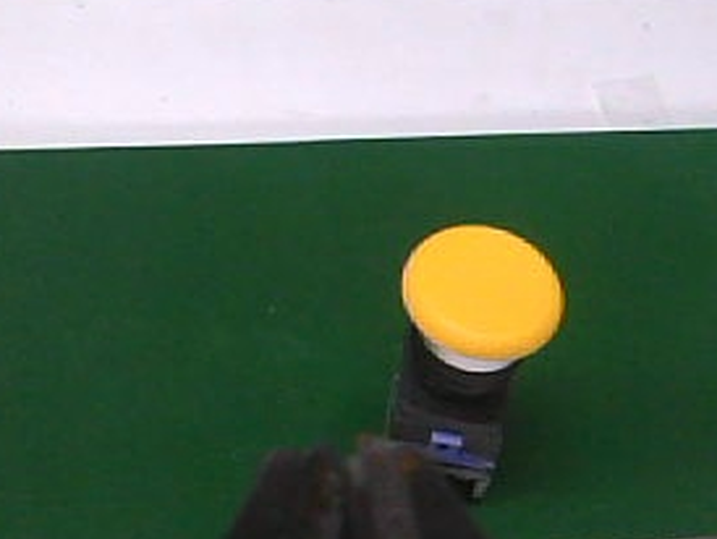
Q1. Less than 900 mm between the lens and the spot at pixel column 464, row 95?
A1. Yep.

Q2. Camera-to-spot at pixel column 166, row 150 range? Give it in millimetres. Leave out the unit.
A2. 408

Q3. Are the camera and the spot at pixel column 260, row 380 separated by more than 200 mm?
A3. Yep.

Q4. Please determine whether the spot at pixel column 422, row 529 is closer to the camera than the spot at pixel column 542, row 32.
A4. Yep.

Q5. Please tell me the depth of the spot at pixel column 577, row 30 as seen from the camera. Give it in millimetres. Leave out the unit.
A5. 567

